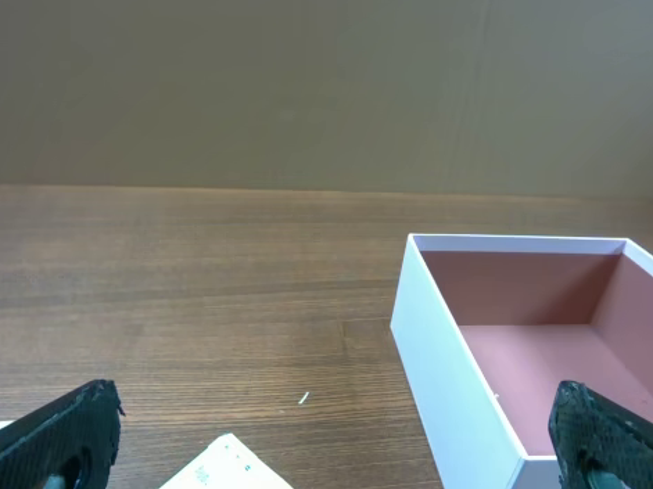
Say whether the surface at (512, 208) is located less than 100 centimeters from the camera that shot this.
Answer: Yep.
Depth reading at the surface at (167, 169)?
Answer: 59.7 centimeters.
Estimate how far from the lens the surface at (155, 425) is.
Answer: 28.9 centimeters.
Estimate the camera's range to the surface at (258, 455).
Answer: 27.6 centimeters.
